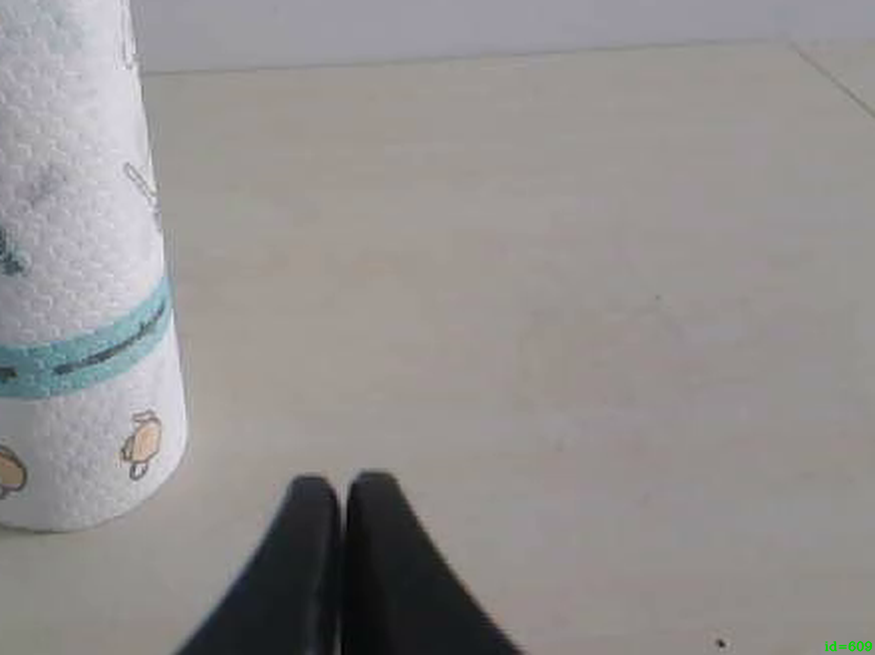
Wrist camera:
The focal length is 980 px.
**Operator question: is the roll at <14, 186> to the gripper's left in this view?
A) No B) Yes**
B) Yes

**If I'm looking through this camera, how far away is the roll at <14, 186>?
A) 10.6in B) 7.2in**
A) 10.6in

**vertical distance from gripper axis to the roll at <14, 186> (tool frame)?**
Up by 0.1in.

